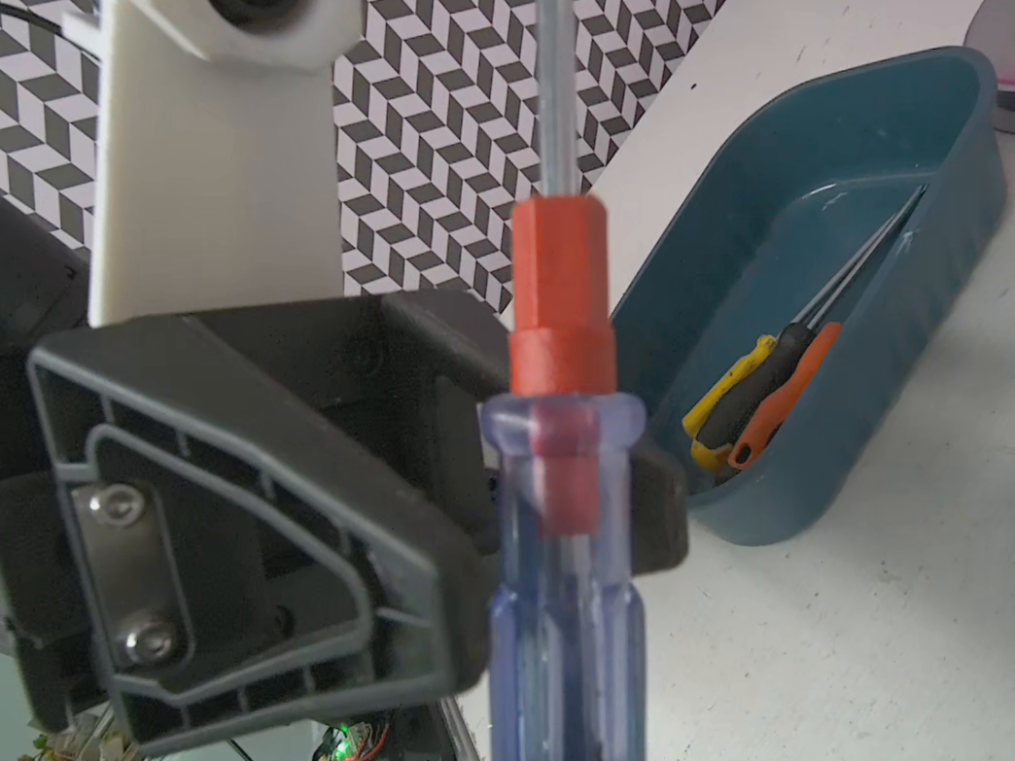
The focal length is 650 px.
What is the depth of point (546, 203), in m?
0.074
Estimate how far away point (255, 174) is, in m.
0.122
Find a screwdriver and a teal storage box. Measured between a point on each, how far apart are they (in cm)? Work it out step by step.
Screwdriver: at (764, 380), depth ≈ 33.0 cm
Teal storage box: at (822, 165), depth ≈ 37.9 cm
Gap across the image ≈ 13.1 cm
Depth gap = 37.9 − 33.0 = 4.9 cm
Distance = √(gap across the image² + depth gap²) = √(13.1² + 4.9²) = 14.0 cm
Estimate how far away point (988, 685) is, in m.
0.217
